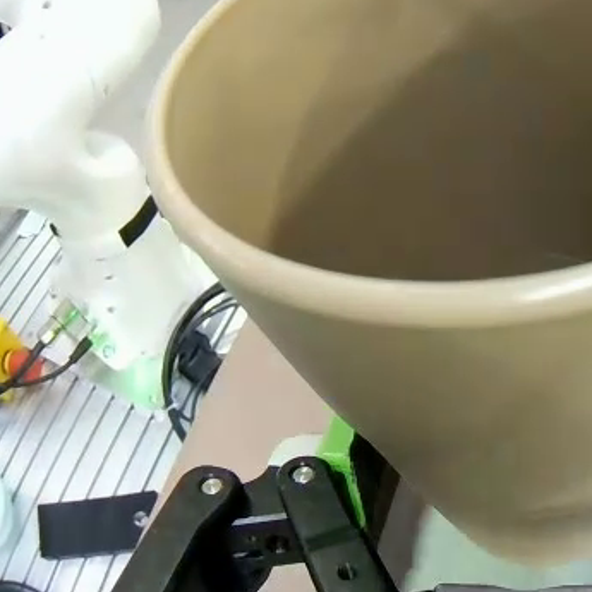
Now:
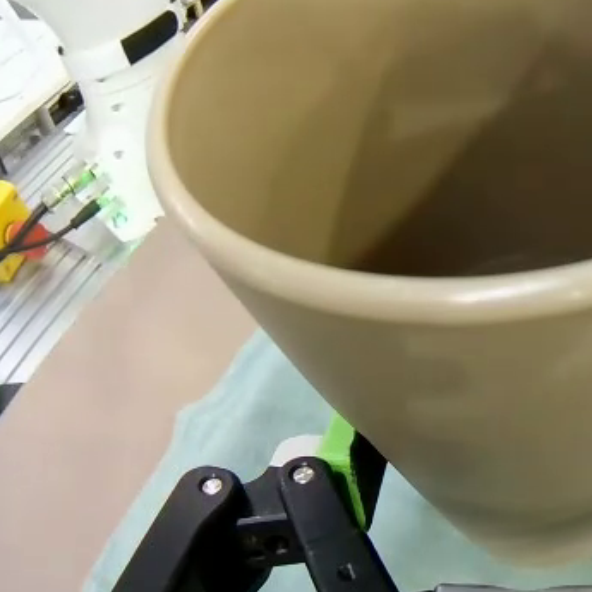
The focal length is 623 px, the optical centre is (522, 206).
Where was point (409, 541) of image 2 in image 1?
out of view
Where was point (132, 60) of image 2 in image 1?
[128, 244]
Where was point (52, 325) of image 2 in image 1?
[67, 445]
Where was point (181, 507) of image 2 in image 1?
on the gripper
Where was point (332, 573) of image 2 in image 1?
on the gripper
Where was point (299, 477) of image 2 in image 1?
on the gripper
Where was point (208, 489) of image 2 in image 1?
on the gripper
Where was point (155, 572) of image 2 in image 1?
on the gripper
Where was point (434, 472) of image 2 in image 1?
on the gripper
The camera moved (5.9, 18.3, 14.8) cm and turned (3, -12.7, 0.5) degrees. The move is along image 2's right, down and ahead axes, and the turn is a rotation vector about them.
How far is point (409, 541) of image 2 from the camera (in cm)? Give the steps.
Same point in image 1: out of view, so can't triangulate
Depth by eye ≈ 19.2 cm
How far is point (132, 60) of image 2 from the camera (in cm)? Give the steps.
Same point in image 1: (128, 244)
Lens distortion: too large to triangulate
Depth by eye ≈ 42.2 cm
